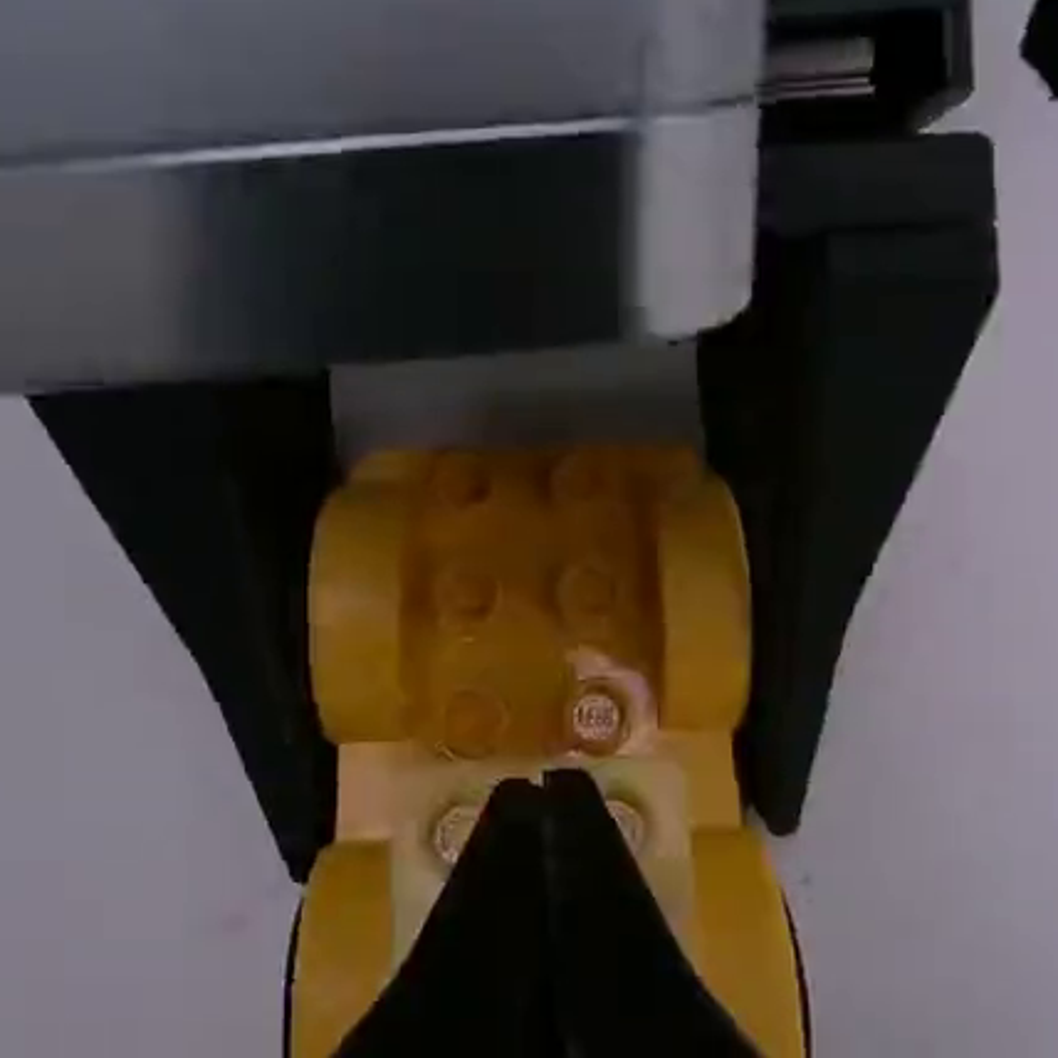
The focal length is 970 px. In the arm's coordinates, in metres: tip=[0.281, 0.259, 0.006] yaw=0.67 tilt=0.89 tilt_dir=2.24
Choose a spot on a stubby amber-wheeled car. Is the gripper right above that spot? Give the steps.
Stubby amber-wheeled car: pixel (527, 651)
Where the gripper would land: (548, 861)
Gap right in the image ≈ -0.002 m
Gap up in the image ≈ 0.021 m
Image right, in the arm's axes = (cos(yaw), sin(yaw)) = (cos(0.67), sin(0.67)) = (0.784, 0.621)
Image up, in the arm's axes = (-sin(yaw), cos(yaw)) = (-0.621, 0.784)
Move = gap right × image right + gap up × image up = -0.002 × (0.784, 0.621) + 0.021 × (-0.621, 0.784) = (-0.015, 0.015) m
Target = tip + move = (0.281, 0.259) + (-0.015, 0.015) = (0.266, 0.274) m
Distance to move = √((-0.015)² + 0.015²) = 0.021 m
Lined up (within 0.02 m)? 0.021 ≥ 0.02, so no
